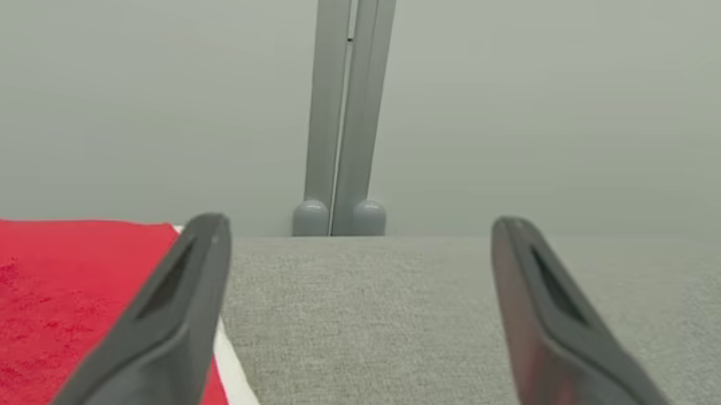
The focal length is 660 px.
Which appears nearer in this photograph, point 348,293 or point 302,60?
point 348,293

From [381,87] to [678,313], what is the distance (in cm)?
39.3

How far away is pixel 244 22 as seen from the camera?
0.63 meters

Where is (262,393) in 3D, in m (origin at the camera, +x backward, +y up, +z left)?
(-0.280, -0.082, 0.042)

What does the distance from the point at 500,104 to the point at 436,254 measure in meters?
0.34

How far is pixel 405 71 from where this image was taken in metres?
0.68

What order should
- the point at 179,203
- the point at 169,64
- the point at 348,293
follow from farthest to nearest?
the point at 179,203, the point at 169,64, the point at 348,293

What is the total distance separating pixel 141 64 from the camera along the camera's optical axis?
24.75 inches

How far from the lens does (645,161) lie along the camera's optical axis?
0.79 metres

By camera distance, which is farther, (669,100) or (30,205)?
(669,100)

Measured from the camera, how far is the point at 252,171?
705mm

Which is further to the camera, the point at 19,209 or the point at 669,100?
the point at 669,100

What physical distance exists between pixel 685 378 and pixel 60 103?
1.889 feet

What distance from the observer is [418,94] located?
69.8 centimetres

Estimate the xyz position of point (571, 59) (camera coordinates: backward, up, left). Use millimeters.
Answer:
(-712, 154, -227)

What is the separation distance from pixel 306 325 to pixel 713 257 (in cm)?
30.6

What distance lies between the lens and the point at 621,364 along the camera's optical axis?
78 millimetres

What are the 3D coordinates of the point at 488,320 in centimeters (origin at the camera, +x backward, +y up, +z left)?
(-35.2, -6.3, -6.8)

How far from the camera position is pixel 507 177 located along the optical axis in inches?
30.21

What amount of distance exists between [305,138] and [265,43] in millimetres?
110

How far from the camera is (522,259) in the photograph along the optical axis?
9.4 centimetres

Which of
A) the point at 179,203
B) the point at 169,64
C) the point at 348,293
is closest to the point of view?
the point at 348,293

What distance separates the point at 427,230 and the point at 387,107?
6.52 inches
